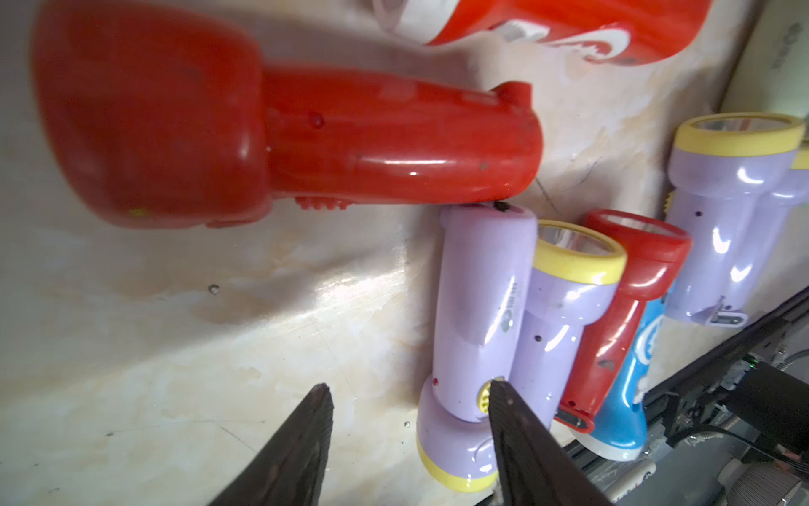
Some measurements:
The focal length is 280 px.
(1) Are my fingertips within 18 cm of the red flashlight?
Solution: Yep
